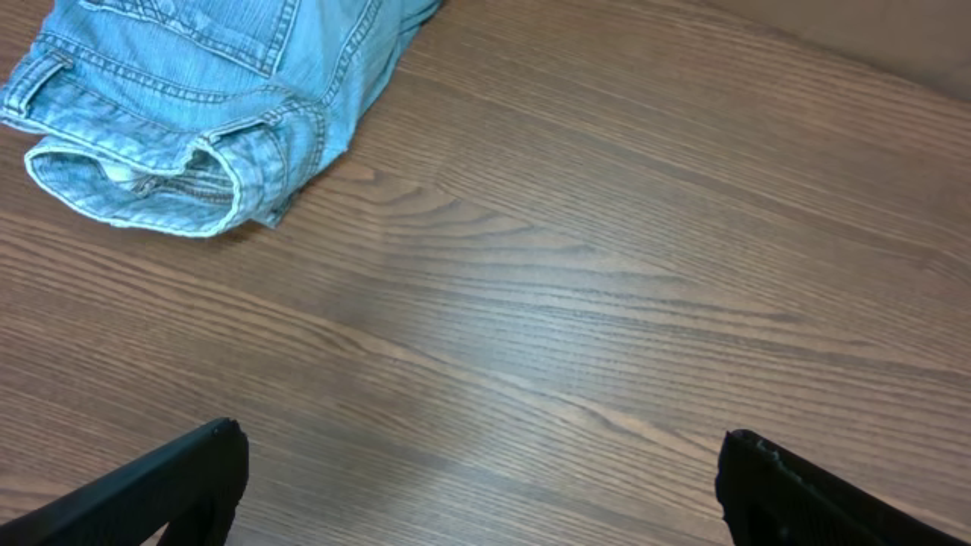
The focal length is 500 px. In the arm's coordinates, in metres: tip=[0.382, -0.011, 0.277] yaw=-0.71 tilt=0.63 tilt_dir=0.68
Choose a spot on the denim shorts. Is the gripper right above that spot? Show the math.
Denim shorts: pixel (197, 99)
Going straight down, the gripper lands at: (434, 378)
Gap right in the image ~ -0.171 m
Gap up in the image ~ 0.190 m
Image right, in the arm's axes = (cos(yaw), sin(yaw)) = (cos(-0.71), sin(-0.71)) = (0.758, -0.652)
Image up, in the arm's axes = (-sin(yaw), cos(yaw)) = (0.652, 0.758)
Move = gap right * image right + gap up * image up = -0.171 * (0.758, -0.652) + 0.190 * (0.652, 0.758) = (-0.006, 0.256) m
Target = tip + move = (0.382, -0.011) + (-0.006, 0.256) = (0.376, 0.245) m
Length of the move = sqrt((-0.006)**2 + 0.256**2) = 0.256 m
Lined up (within 0.02 m)? 0.256 >= 0.02, so no
